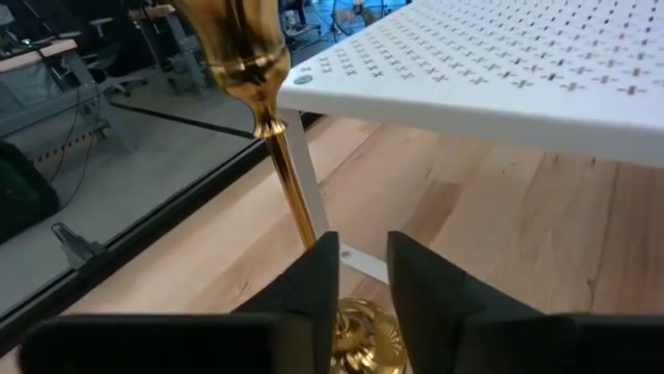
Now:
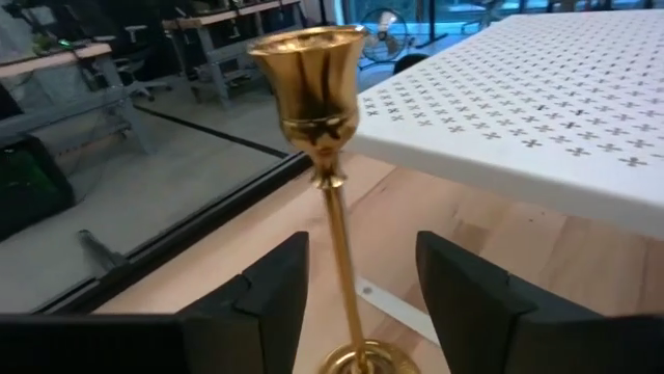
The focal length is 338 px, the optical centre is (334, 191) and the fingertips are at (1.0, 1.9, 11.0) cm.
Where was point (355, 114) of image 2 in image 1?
[285, 55]
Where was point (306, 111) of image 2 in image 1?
[231, 50]
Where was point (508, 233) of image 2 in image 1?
[482, 186]
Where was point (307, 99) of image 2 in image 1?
[229, 33]
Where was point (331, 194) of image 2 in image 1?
[278, 143]
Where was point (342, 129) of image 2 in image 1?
[272, 71]
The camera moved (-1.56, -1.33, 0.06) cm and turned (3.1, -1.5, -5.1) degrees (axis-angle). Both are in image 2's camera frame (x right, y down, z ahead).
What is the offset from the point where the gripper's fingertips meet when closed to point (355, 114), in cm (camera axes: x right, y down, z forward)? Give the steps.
Same point in image 1: (285, 55)
Lens distortion: small
With the camera's turn undone = (285, 55) rotated by (-3.1, 1.5, 5.1) degrees = (306, 73)
Disparity in x = 306 − 355 = -49 px
Pixels from centre = 306 − 334 = -28 px
Depth = (focal length × move right − pixels from centre × move ahead) ÷ disparity = (338 × (-1.56) − (-28) × 0.06) ÷ (-49) = (-527.28 − (-1.68)) ÷ (-49) = -525.6 ÷ (-49) = 10.7 cm
Right of the camera = (x − centre x) × depth ÷ focal length = (355 − 334) × 10.7 ÷ 338 = 0.7 cm
Down from the camera = (y − centre y) × depth ÷ focal length = (114 − 191) × 10.7 ÷ 338 = -2.4 cm
From the fingertips = (right, down, depth) − fingertips = (0.7, -2.4, 10.7) − (1.0, 1.9, 11.0) = (-0.3, -4.3, -0.3) cm
Between the fingers? no
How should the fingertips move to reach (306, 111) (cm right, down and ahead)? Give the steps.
Same point in image 1: (231, 50)
Lens distortion: small
With the camera's turn undone = (231, 50) rotated by (-3.1, 1.5, 5.1) degrees = (254, 64)
Disparity in x = 254 − 306 = -52 px
Pixels from centre = 254 − 334 = -80 px
Depth = (focal length × move right − pixels from centre × move ahead) ÷ disparity = (338 × (-1.56) − (-80) × 0.06) ÷ (-52) = (-527.28 − (-4.8)) ÷ (-52) = -522.48 ÷ (-52) = 10.0 cm
Right of the camera = (x − centre x) × depth ÷ focal length = (306 − 334) × 10.0 ÷ 338 = -0.8 cm
Down from the camera = (y − centre y) × depth ÷ focal length = (111 − 191) × 10.0 ÷ 338 = -2.4 cm
From the fingertips = (right, down, depth) − fingertips = (-0.8, -2.4, 10.0) − (1.0, 1.9, 11.0) = (-1.8, -4.3, -1.0) cm
Between the fingers? no
